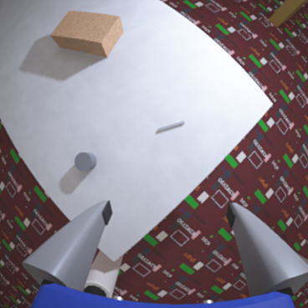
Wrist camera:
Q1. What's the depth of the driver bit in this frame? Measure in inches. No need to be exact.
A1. 15 inches

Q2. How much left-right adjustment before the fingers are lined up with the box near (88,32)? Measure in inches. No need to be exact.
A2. 8 inches left

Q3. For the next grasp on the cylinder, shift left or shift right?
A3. left

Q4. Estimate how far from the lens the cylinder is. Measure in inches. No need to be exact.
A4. 13 inches

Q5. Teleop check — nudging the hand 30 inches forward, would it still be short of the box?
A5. no

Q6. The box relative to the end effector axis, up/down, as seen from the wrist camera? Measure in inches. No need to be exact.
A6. 9 inches up

